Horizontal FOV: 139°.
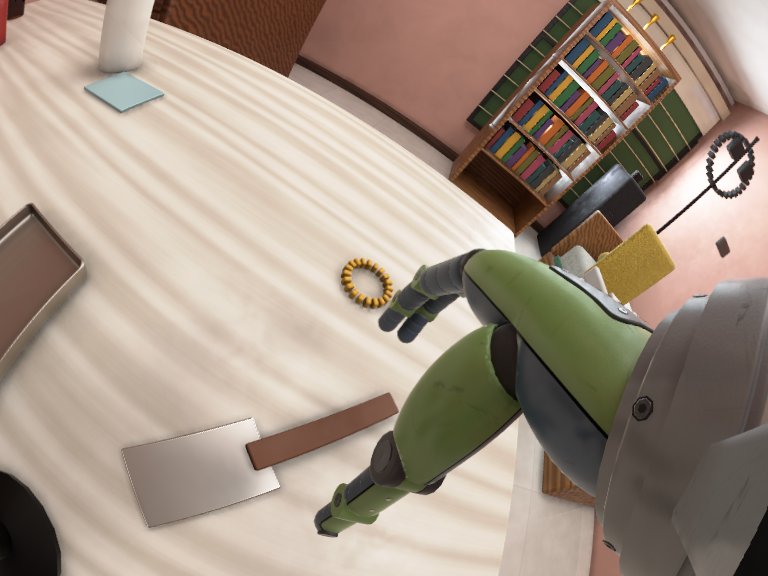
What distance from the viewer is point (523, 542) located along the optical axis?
3.504 feet

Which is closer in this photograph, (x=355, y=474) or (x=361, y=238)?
(x=355, y=474)

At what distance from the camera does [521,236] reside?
2.916m

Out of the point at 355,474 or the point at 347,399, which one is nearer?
the point at 355,474

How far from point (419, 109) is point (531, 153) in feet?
4.049

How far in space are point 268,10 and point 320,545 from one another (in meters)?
2.085

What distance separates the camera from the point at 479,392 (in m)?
0.075

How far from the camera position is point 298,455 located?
0.211 metres

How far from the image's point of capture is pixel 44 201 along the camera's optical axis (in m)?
0.184

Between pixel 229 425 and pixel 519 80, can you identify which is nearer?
pixel 229 425

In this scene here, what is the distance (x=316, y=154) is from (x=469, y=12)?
290.6cm

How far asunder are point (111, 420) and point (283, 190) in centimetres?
31.9

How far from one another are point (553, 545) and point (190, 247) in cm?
198.1

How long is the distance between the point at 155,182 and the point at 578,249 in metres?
2.702

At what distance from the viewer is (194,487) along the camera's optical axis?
162 millimetres

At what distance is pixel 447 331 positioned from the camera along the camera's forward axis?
1.273ft

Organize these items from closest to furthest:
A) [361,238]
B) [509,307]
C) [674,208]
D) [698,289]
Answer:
[509,307] → [361,238] → [698,289] → [674,208]

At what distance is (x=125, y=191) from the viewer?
0.250m

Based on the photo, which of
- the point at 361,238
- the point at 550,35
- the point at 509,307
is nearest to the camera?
the point at 509,307

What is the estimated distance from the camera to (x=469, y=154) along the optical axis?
97.65 inches

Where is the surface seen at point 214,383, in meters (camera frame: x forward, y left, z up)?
(0.217, 0.133, -0.075)

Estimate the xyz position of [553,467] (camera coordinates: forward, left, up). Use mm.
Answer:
(1328, -901, -954)

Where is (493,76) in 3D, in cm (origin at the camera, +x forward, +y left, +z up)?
(239.4, -102.9, 198.8)
